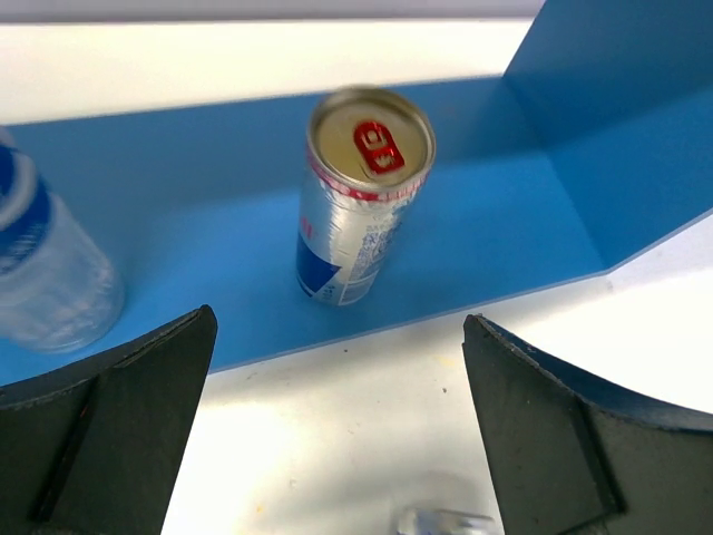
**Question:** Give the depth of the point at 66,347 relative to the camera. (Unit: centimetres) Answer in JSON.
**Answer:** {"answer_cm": 24.2}

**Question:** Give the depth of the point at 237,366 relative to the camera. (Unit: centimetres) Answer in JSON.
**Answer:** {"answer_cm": 26.7}

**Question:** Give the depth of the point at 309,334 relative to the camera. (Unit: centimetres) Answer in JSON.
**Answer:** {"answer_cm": 27.5}

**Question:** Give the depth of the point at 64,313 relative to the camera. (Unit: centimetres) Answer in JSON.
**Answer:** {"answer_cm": 21.4}

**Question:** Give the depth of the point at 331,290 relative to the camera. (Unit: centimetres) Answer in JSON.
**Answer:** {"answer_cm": 25.4}

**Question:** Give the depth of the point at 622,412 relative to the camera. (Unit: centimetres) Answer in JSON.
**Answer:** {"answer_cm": 6.9}

